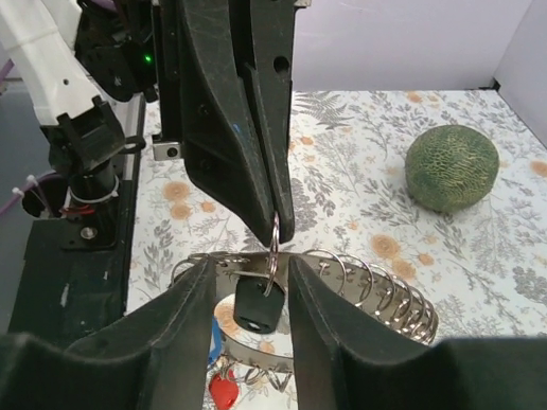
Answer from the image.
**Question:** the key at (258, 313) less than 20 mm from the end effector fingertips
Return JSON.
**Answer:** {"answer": false}

